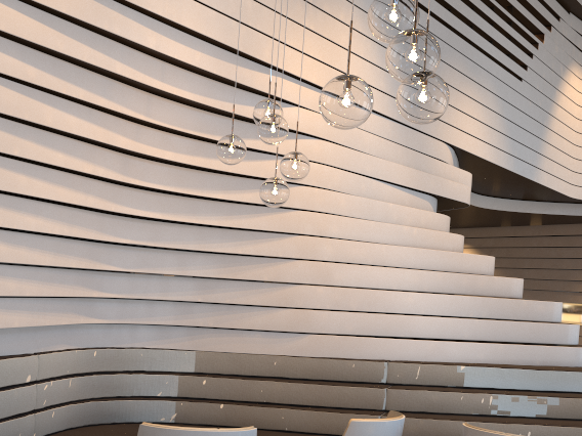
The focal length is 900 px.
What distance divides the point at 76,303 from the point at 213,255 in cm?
113

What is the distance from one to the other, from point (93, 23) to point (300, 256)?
2562mm

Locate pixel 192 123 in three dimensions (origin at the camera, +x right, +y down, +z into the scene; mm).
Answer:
(-631, -599, 5790)

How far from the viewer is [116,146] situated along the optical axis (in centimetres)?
529

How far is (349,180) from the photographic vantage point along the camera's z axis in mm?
7164

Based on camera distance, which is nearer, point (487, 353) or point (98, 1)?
point (98, 1)

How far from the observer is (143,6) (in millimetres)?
5018

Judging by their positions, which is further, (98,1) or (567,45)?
(567,45)

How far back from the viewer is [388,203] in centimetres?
755

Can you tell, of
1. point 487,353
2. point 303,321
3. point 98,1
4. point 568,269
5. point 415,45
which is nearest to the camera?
point 415,45

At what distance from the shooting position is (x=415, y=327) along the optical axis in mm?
7061

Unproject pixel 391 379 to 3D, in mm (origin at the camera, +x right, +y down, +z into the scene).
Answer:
(751, 1203, 6744)

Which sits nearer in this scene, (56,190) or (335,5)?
(56,190)

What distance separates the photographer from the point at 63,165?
4.88 m

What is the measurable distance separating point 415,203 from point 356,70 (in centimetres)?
155

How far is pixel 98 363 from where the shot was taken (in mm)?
6022

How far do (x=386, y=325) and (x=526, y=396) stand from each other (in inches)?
44.8

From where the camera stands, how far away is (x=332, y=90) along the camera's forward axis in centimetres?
283

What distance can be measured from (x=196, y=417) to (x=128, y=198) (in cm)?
173

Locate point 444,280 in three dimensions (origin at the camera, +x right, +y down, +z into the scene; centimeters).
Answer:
(123, 51, 742)

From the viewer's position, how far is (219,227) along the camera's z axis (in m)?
6.55

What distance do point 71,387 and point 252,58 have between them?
246 cm

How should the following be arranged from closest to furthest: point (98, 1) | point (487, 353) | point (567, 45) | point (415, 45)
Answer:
1. point (415, 45)
2. point (98, 1)
3. point (487, 353)
4. point (567, 45)
